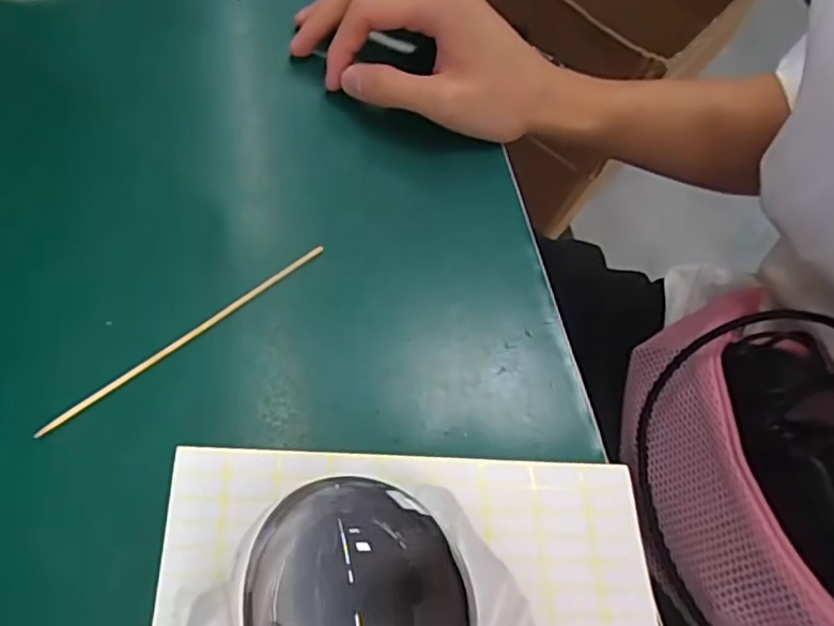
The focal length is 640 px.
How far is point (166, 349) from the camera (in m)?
0.287
